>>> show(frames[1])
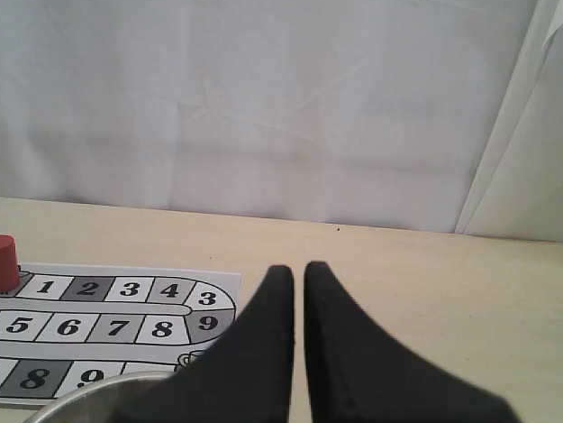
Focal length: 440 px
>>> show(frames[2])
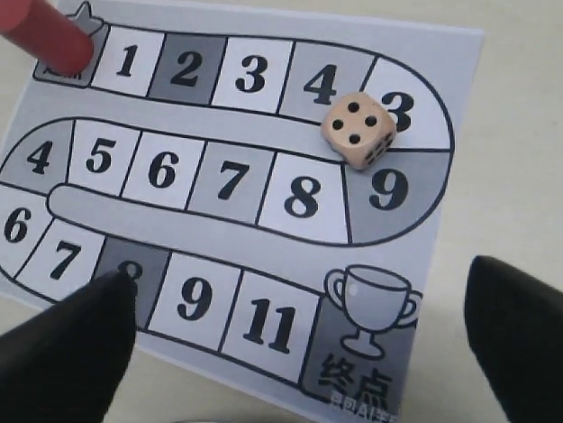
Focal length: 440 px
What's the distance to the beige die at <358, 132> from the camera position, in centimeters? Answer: 21.5
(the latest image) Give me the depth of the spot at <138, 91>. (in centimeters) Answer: 29.2
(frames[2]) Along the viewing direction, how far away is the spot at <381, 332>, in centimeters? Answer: 22.3
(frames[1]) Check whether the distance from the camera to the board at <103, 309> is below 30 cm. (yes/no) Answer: No
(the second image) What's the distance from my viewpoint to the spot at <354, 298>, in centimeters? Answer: 22.9
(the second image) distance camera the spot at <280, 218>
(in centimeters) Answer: 24.8
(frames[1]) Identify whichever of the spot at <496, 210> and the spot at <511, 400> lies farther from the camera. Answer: spot at <496, 210>
